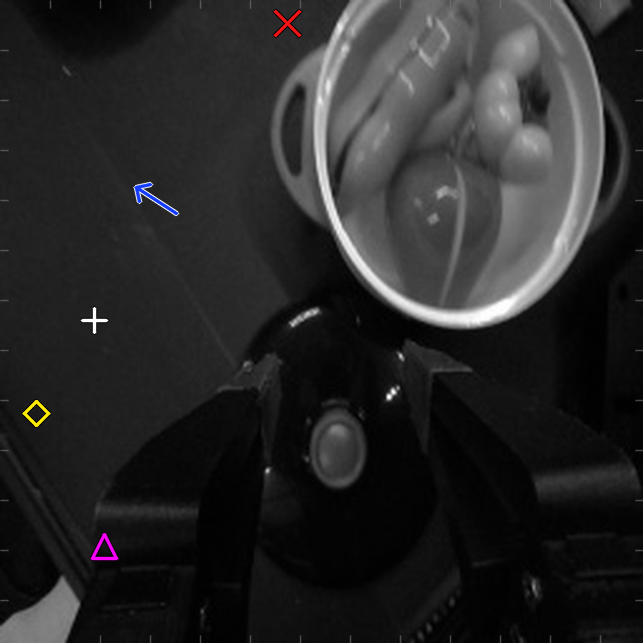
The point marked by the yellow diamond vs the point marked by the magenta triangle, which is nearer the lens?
the point marked by the magenta triangle
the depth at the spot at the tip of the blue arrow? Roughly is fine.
~24 centimetres
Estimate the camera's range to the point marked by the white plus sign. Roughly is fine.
~23 centimetres
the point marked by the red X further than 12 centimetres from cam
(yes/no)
yes
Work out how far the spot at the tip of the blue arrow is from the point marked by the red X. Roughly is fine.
~12 centimetres
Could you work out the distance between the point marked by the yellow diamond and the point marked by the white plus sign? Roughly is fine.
~5 centimetres
